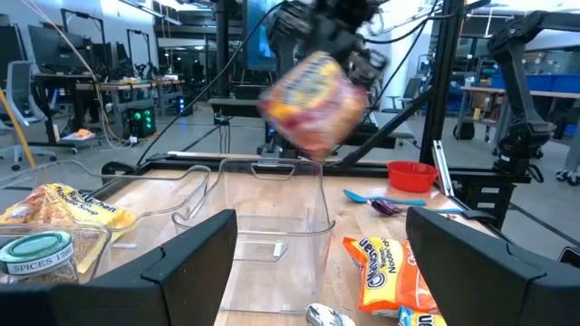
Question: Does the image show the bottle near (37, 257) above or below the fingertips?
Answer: Below.

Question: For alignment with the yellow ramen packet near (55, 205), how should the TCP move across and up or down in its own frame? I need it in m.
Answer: Left 0.280 metres; down 0.099 metres.

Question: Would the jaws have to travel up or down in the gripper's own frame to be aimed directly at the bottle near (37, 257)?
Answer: Down.

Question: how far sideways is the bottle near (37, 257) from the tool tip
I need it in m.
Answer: Left 0.205 metres.

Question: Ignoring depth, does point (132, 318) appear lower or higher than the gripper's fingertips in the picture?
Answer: Lower.

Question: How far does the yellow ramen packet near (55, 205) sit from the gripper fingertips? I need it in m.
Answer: 0.357 metres.

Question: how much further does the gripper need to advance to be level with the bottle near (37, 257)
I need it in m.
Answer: 0.087 metres.

